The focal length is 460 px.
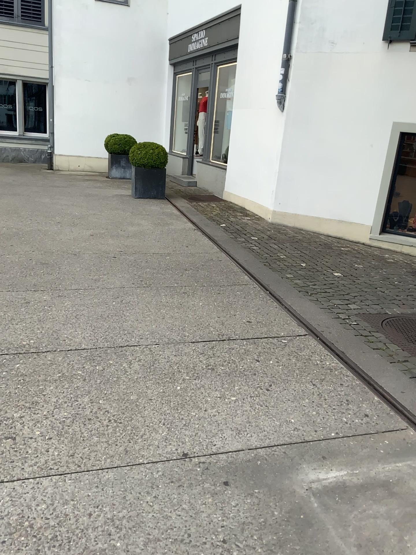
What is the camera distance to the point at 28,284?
394 cm

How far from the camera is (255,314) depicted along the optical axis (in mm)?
3660

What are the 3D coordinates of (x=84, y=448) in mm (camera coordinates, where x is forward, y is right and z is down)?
(2055, -547, 790)

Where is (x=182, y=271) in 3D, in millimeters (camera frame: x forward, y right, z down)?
(4574, -250, -4)

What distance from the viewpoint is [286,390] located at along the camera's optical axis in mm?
2611

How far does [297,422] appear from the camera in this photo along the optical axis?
7.64 feet

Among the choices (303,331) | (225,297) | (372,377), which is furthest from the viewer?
(225,297)

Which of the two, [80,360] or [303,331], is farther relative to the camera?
[303,331]

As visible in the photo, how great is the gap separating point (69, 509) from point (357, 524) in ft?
3.56

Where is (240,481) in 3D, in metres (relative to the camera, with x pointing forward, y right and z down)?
(1.92, 0.14, 0.87)

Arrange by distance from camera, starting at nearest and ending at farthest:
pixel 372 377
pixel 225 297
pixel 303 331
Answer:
pixel 372 377, pixel 303 331, pixel 225 297

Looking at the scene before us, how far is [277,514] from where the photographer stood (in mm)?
1771

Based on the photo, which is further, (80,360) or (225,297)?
(225,297)

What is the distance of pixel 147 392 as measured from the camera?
2.51 metres

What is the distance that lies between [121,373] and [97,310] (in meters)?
0.96

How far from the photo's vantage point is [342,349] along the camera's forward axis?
10.4ft

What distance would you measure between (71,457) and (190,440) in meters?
0.53

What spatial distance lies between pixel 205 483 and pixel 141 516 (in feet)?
0.99

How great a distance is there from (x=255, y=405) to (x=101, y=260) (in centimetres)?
275

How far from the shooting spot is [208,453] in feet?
6.79

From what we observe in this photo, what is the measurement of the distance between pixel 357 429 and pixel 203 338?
1.23m

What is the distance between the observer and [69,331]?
3162 millimetres

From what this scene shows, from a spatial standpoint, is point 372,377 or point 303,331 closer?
point 372,377
